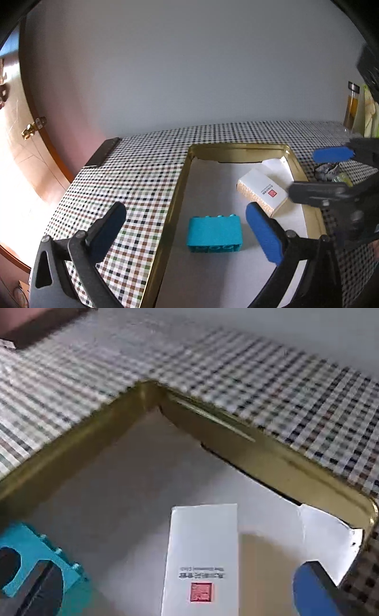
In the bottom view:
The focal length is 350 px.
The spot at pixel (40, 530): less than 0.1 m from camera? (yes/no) No.
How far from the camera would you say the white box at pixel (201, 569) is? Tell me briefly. The camera is separated from the white box at pixel (201, 569) by 0.188 m.
